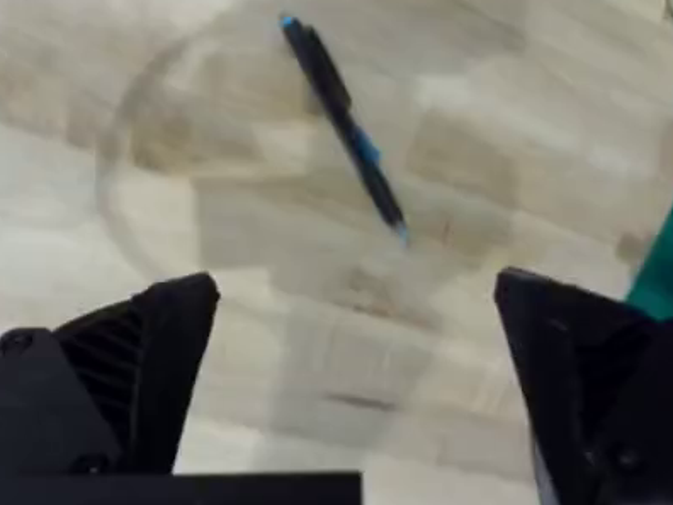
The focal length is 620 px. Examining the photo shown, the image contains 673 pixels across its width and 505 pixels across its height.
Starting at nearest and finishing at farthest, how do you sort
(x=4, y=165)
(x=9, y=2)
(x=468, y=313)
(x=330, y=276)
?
(x=9, y=2) < (x=4, y=165) < (x=330, y=276) < (x=468, y=313)

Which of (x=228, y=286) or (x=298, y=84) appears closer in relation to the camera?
(x=298, y=84)

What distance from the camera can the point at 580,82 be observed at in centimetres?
37.8

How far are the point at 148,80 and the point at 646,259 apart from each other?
339 millimetres

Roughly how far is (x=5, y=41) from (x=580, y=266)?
362 mm

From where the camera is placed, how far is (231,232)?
1.182 feet

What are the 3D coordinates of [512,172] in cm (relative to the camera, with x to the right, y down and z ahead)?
(11.0, -5.0, 38.5)

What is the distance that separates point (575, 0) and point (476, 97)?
0.082m

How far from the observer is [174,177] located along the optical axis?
0.346 metres

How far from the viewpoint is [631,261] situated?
42.1cm

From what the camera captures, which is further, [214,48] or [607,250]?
[607,250]

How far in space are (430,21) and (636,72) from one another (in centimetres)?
14.0

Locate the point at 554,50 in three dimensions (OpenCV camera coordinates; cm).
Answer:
(13.1, -12.2, 37.0)

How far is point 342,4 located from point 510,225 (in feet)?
0.558

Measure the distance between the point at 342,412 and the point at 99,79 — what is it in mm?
247

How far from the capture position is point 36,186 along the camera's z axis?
33.3cm

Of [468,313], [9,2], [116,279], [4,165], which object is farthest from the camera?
[468,313]

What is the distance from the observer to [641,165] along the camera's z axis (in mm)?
403

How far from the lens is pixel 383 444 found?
0.420 metres

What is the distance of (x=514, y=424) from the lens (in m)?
0.438

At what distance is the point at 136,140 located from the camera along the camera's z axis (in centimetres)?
33.7

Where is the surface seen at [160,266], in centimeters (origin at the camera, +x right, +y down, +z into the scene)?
(-10.0, 0.8, 35.8)

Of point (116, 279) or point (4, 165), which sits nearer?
point (4, 165)
